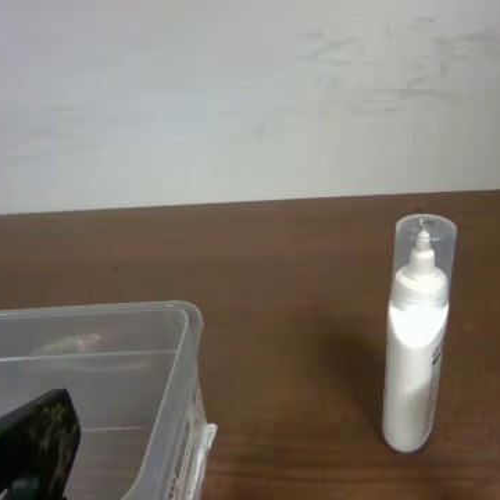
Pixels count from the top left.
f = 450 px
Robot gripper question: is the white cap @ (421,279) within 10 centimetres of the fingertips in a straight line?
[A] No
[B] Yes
[A]
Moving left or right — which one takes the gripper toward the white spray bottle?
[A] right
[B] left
[A]
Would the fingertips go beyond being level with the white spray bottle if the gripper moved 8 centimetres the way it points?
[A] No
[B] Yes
[A]
